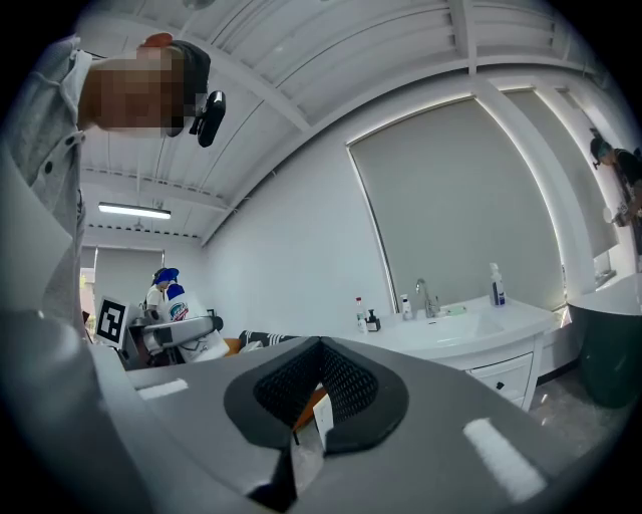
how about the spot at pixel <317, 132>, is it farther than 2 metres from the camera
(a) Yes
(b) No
b
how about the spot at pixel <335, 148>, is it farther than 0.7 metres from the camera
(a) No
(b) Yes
b
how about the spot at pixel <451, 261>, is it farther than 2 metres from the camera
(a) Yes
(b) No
b
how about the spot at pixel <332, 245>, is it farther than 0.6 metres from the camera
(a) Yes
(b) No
a
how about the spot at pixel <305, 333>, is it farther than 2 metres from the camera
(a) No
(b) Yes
a
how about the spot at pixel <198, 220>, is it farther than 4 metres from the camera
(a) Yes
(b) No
b
